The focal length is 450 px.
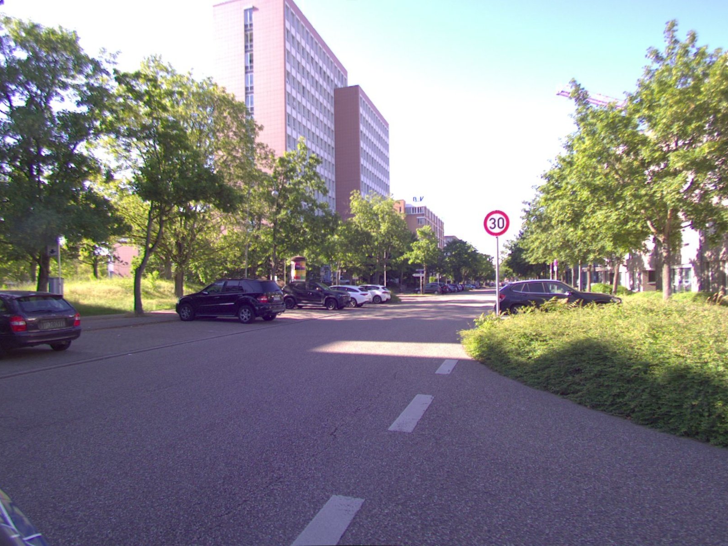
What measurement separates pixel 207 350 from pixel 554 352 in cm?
792

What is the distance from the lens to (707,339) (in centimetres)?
557

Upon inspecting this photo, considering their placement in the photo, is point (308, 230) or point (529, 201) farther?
point (529, 201)

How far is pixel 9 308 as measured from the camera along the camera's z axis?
30.1ft

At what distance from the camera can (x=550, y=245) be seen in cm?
3553

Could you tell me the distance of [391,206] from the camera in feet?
121

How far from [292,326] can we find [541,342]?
39.1 feet

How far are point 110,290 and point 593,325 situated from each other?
28.7 metres

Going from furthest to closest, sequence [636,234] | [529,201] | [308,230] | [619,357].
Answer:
[529,201] → [308,230] → [636,234] → [619,357]

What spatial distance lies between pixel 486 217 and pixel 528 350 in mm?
3716

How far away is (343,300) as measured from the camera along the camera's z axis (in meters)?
26.5

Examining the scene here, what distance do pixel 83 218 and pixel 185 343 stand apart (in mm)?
8218

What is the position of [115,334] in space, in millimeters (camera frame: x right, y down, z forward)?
(-7809, 1887, 14132)

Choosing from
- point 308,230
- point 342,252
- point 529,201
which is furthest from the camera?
point 529,201

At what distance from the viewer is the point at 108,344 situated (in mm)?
12130

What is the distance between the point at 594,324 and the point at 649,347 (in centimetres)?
150

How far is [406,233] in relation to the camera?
40.7m

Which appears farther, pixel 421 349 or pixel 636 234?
pixel 636 234

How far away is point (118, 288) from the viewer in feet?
98.6

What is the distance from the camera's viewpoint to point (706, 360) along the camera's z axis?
17.5ft

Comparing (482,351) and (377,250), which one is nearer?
(482,351)

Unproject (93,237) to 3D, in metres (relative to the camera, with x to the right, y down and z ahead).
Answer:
(-10.12, -1.30, 16.78)

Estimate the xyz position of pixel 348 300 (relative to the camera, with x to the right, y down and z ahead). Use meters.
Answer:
(-0.91, 1.61, 26.69)
